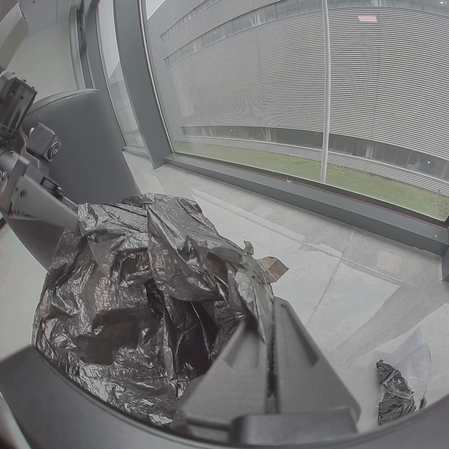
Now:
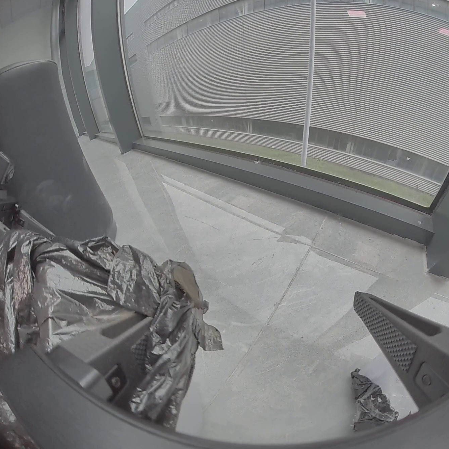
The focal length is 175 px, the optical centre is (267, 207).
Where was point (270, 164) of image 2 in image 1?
[301, 183]
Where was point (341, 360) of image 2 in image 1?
[368, 353]
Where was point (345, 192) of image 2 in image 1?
[369, 209]
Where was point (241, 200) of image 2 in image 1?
[277, 216]
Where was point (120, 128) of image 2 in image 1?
[152, 144]
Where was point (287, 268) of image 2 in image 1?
[322, 278]
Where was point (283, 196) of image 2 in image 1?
[314, 213]
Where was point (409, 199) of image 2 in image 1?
[427, 213]
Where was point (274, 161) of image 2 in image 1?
[304, 180]
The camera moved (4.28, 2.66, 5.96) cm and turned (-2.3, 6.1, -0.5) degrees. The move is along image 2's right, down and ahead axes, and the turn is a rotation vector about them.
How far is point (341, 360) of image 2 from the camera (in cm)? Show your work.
Match in image 1: (368, 353)
Lens distortion: too large to triangulate
Depth: about 18.9 cm
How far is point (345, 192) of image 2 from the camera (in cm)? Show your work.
Match in image 1: (369, 209)
Lens distortion: too large to triangulate
Depth: about 40.7 cm
